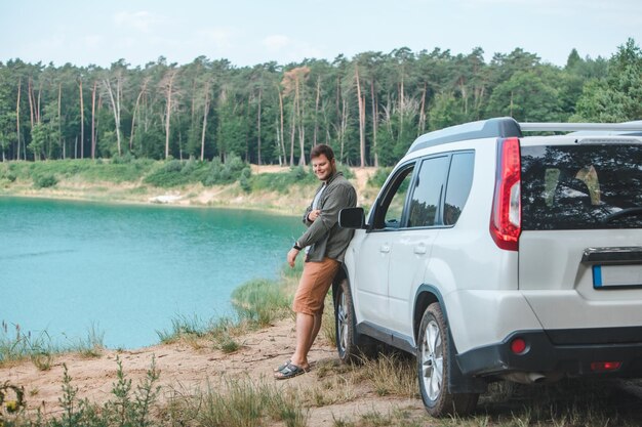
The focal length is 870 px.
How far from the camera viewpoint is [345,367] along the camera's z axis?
809 cm

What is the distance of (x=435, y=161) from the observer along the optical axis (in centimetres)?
613

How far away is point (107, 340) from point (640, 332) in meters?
16.7

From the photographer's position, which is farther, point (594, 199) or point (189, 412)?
point (189, 412)

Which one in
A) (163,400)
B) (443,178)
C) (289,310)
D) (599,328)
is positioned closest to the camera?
(599,328)

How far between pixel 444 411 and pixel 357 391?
1.55 metres

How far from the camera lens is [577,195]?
487 centimetres

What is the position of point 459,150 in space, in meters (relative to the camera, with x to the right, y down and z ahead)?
(0.90, -0.41, 5.59)

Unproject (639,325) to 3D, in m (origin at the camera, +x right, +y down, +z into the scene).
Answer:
(1.76, 0.62, 4.77)

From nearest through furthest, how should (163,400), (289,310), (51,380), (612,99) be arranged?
1. (163,400)
2. (51,380)
3. (289,310)
4. (612,99)

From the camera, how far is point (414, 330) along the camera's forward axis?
600 cm

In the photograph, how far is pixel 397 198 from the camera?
58.2 meters

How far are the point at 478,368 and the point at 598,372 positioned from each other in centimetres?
66

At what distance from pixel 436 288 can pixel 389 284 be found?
46.9 inches

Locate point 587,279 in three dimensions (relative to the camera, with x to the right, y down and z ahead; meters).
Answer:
(1.46, 0.36, 4.75)

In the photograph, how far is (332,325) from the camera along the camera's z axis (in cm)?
1007

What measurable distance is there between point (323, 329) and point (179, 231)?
44610mm

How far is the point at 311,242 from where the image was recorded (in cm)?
777

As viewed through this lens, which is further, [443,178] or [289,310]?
[289,310]

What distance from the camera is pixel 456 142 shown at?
5.71 meters

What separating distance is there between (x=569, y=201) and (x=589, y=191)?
163mm

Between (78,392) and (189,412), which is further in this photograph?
(78,392)

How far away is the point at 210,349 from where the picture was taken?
398 inches
